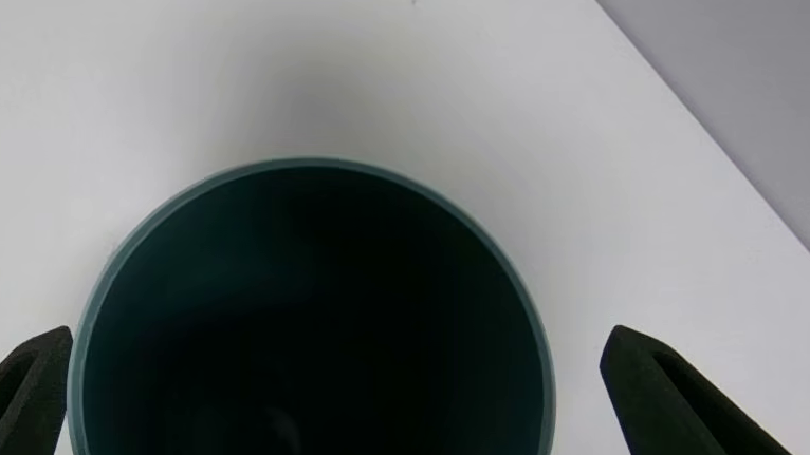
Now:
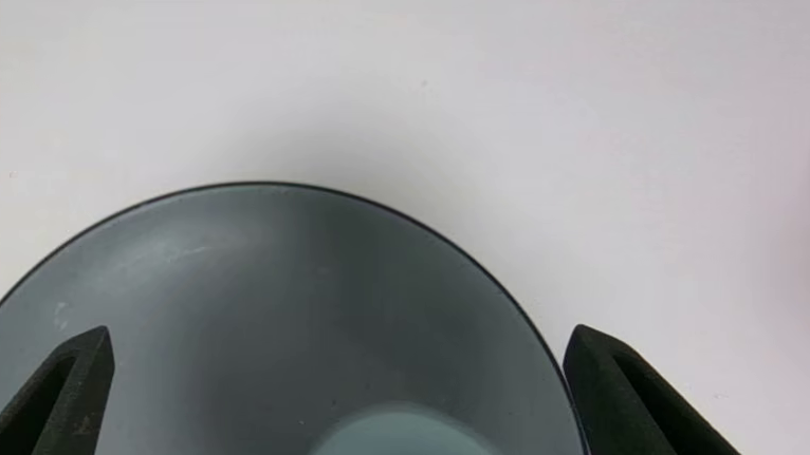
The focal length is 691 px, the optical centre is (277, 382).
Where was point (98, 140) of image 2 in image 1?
hidden
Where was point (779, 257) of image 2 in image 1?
out of view
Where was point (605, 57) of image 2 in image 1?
out of view
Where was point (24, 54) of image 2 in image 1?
out of view
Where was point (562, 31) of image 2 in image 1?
hidden
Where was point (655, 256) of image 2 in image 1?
out of view
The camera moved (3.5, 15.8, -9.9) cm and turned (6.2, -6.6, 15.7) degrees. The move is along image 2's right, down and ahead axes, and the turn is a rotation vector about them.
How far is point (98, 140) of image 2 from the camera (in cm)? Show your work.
In image 1: hidden, so can't triangulate
Depth ≈ 29.8 cm
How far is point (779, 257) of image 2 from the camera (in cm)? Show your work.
In image 1: out of view, so can't triangulate
Depth ≈ 27.6 cm
